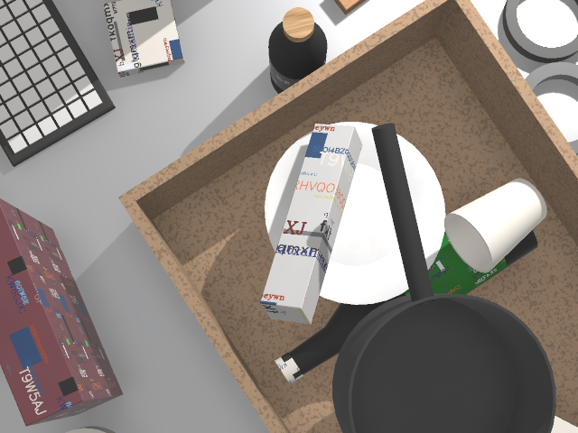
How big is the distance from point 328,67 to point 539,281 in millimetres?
353

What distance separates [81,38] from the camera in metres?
1.52

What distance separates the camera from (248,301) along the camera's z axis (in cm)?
148.5

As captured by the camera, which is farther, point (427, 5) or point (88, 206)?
point (88, 206)

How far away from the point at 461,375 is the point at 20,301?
0.46 metres

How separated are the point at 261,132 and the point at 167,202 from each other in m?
0.13

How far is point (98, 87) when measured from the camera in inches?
59.05

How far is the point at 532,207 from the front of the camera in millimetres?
1367

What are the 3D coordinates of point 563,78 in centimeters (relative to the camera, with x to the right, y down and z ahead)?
(30.5, -15.4, 150.7)

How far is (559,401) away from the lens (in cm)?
147.3

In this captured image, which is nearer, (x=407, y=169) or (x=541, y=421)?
(x=541, y=421)

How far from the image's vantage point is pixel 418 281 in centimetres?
126.9

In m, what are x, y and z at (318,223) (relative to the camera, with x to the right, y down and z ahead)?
(0.029, 0.007, 1.326)

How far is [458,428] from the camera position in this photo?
1.39 m

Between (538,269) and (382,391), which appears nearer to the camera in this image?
(382,391)

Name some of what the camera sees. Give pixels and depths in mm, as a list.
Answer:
- bottle [295,49]: 1328 mm

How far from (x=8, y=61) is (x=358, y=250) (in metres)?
0.44

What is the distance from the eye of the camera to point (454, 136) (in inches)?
59.25
